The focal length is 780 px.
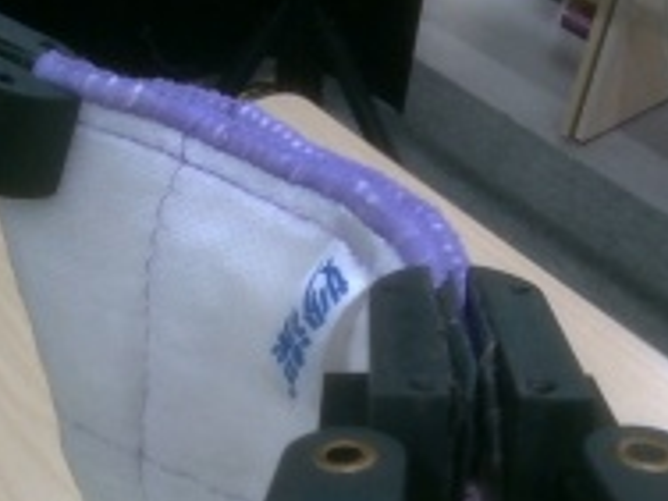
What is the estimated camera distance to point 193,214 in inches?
5.08

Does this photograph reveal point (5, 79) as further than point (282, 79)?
No

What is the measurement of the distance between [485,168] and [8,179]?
1660 mm

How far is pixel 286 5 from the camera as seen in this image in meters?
1.575

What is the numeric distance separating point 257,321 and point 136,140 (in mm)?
43

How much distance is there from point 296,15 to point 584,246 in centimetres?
75.7

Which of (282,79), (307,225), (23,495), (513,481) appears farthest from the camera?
(282,79)

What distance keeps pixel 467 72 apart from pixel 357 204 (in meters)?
2.016

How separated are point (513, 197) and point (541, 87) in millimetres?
485

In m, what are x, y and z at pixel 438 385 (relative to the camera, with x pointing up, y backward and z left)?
(-0.013, -0.075, -0.010)

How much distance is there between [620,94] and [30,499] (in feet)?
5.700

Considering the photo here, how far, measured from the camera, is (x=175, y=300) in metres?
0.134

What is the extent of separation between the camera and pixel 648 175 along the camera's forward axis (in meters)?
1.769

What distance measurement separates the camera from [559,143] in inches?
72.53

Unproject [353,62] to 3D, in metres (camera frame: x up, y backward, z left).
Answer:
(0.393, -1.633, -0.043)

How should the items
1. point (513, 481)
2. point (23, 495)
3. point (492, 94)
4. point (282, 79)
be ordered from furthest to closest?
point (492, 94) → point (282, 79) → point (23, 495) → point (513, 481)

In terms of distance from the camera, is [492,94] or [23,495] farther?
[492,94]

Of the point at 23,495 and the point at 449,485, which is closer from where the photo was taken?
the point at 449,485

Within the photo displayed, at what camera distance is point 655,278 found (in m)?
1.510

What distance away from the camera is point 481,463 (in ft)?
0.268

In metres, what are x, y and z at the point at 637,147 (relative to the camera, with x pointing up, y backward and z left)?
(0.250, -1.849, -0.740)

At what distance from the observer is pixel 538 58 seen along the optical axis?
2.124 metres

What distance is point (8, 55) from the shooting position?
0.140 m
